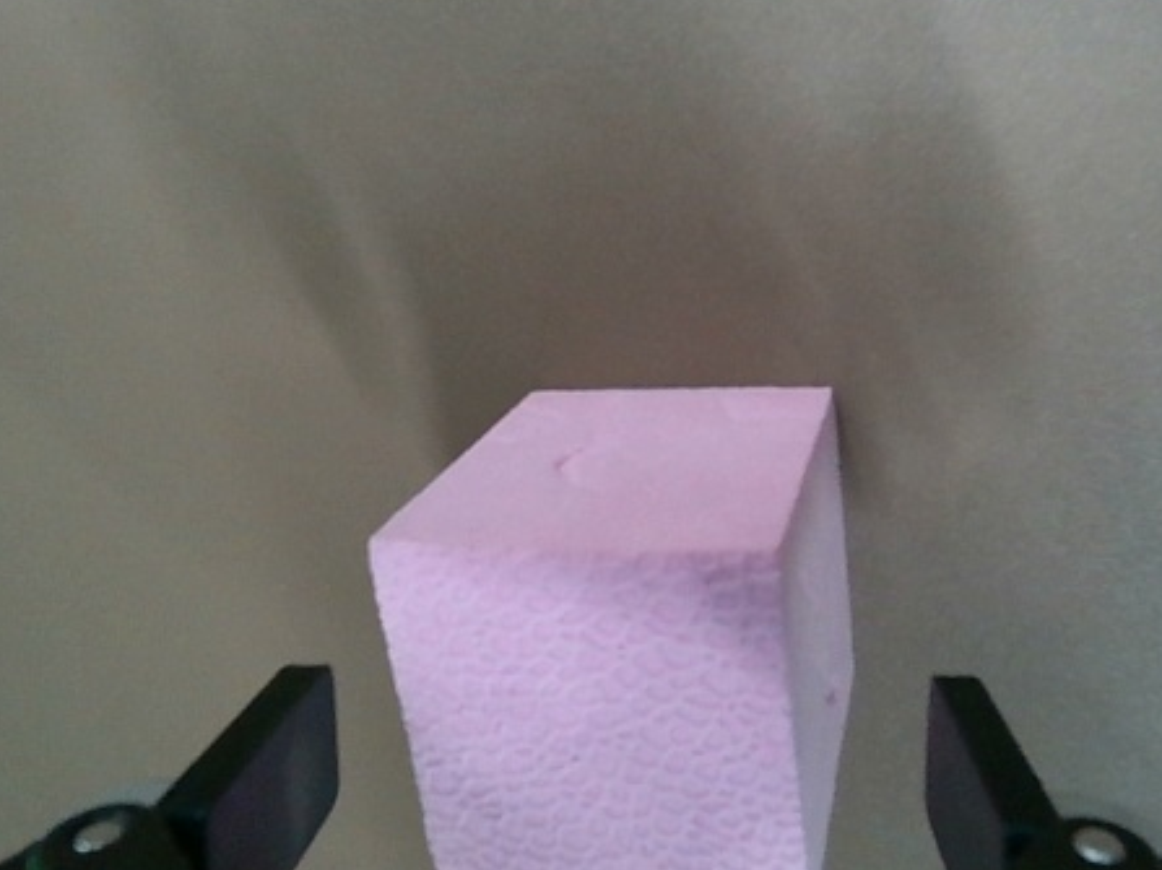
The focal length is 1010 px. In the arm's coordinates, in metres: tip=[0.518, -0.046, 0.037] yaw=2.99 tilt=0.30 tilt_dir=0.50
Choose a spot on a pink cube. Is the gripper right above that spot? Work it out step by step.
Pink cube: pixel (627, 658)
Where the gripper would land: (633, 726)
Error right in the picture: about 0.007 m
Error up in the picture: about 0.026 m
Picture right, in the arm's axes = (cos(yaw), sin(yaw)) = (cos(2.99), sin(2.99)) = (-0.989, 0.151)
Picture up, in the arm's axes = (-sin(yaw), cos(yaw)) = (-0.151, -0.989)
Move = error right * picture right + error up * picture up = 0.007 * (-0.989, 0.151) + 0.026 * (-0.151, -0.989) = (-0.011, -0.025) m
Target = tip + move = (0.518, -0.046) + (-0.011, -0.025) = (0.507, -0.071) m
Length of the move = sqrt((-0.011)^2 + (-0.025)^2) = 0.027 m
Lined up (within 0.02 m)? 0.027 >= 0.02, so no
